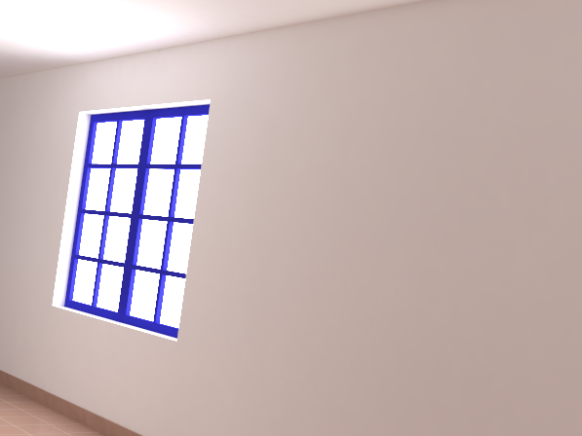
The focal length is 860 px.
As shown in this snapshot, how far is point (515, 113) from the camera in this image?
3423 millimetres

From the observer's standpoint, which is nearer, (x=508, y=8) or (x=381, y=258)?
(x=508, y=8)

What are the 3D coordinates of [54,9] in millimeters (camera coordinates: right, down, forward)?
(-1335, -1178, 5084)

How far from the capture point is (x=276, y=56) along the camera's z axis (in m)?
4.71

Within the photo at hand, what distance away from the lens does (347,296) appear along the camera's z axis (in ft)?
13.2

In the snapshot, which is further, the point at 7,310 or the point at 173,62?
the point at 7,310

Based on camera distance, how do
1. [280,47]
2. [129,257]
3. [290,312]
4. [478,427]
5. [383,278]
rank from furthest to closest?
[129,257]
[280,47]
[290,312]
[383,278]
[478,427]

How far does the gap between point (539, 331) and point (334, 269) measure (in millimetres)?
1192

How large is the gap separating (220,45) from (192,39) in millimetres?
228

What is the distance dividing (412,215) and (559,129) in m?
0.78

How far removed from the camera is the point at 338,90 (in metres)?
4.28

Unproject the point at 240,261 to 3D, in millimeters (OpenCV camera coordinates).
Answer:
(-273, 236, 4705)

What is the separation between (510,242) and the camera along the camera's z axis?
11.0 ft

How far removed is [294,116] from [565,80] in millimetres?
1618

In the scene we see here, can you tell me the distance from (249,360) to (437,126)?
5.35 feet

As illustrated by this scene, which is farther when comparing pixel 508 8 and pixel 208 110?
pixel 208 110

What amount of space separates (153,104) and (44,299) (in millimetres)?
1851

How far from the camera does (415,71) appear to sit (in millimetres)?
3886

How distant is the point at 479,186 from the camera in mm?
3508

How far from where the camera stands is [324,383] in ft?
13.3

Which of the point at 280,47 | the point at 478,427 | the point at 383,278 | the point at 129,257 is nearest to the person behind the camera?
the point at 478,427

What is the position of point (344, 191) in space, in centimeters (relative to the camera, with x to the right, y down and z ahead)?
(26, -13, 414)

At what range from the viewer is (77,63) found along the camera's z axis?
21.5ft
